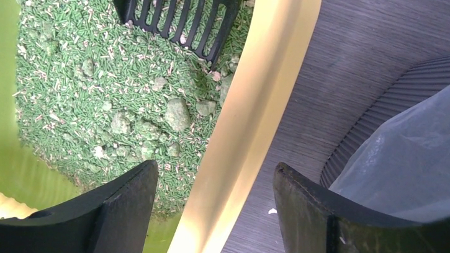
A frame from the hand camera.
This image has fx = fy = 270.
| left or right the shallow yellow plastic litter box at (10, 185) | left |
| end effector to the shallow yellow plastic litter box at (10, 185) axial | 7.4 centimetres |
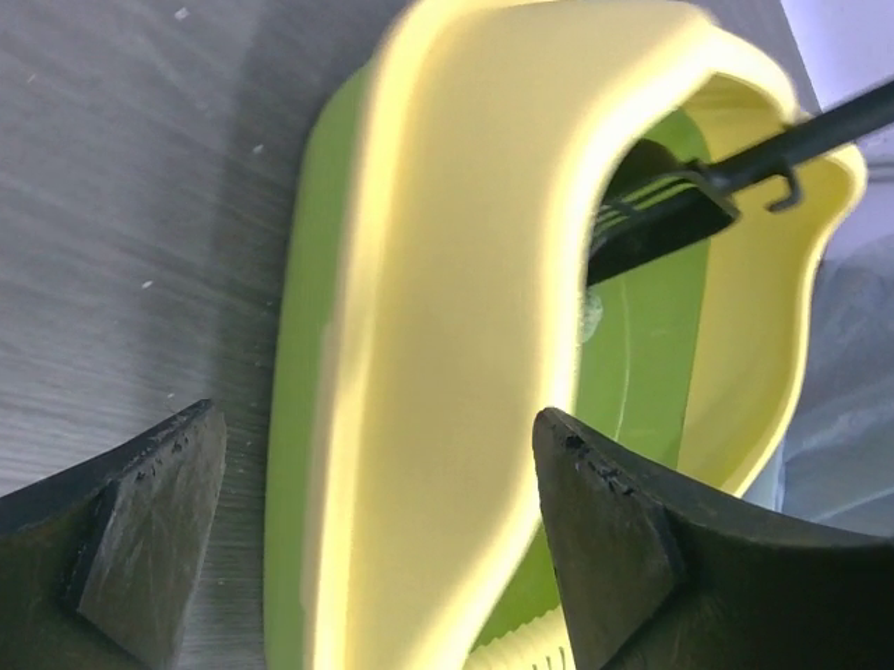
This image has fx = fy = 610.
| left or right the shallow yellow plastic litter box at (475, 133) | right |
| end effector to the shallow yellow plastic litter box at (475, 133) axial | 7.5 centimetres |
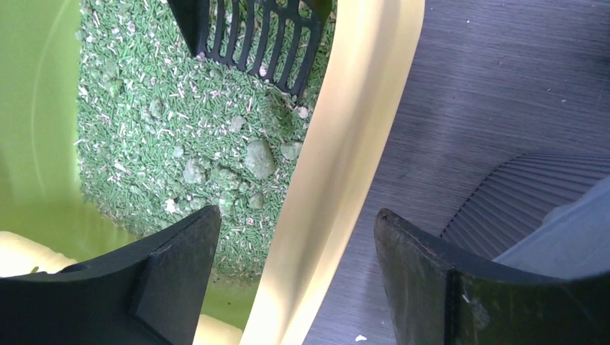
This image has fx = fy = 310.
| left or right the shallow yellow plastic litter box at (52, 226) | left |
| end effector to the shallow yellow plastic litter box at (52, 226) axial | 6.2 centimetres |
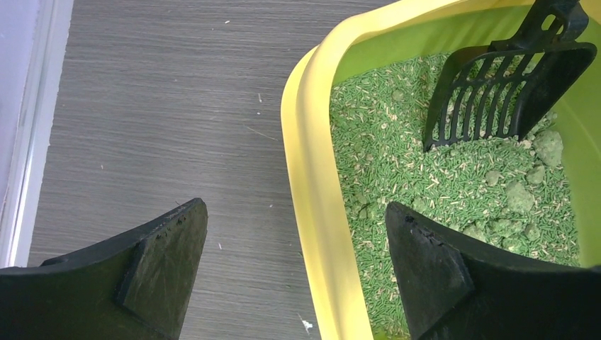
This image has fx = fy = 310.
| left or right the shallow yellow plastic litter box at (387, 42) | right |
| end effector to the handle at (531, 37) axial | 11.4 centimetres |
